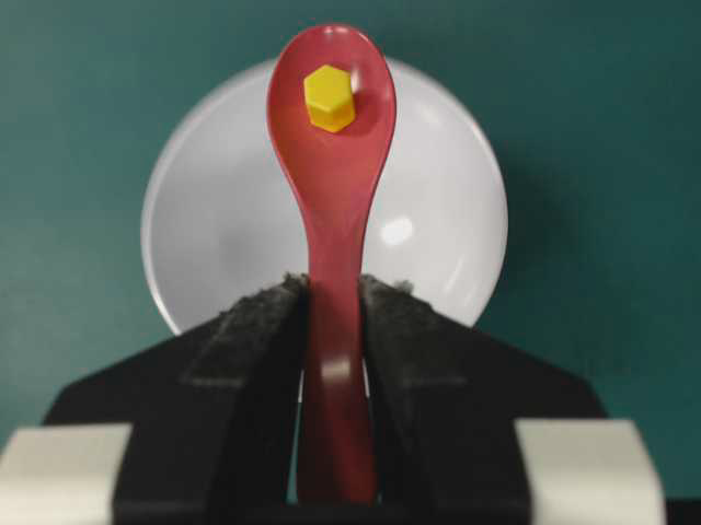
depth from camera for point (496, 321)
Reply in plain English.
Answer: Roughly 34.1 cm from the viewpoint.
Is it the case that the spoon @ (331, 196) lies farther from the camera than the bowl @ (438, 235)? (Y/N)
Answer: N
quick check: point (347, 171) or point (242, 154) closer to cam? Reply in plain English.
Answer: Point (347, 171) sits closer.
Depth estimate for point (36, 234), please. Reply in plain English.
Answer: 38.0 cm, roughly.
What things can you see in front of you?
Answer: I can see a red spoon, a yellow hexagonal piece, a white bowl and a teal surface, along with my black gripper fingers.
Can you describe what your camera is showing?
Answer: My gripper is holding a red spoon with a yellow hexagonal piece in it over a white bowl on a teal surface.
